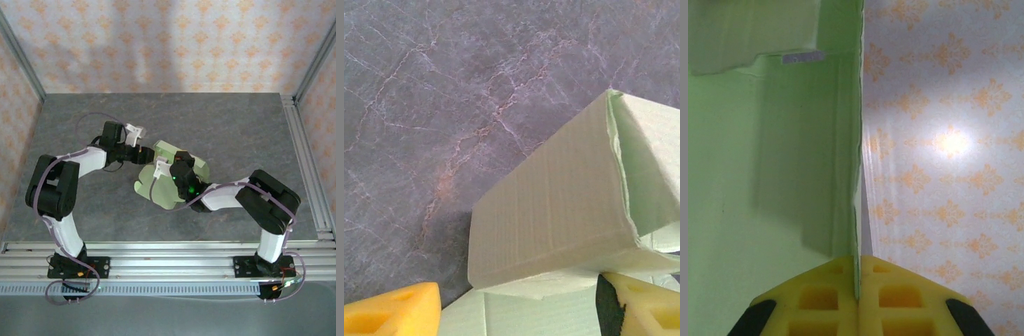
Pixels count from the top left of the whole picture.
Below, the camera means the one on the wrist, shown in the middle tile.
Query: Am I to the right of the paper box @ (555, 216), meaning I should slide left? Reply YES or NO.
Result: NO
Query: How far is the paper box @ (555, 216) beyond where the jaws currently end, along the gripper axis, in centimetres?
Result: 0.9 cm from the fingertips.
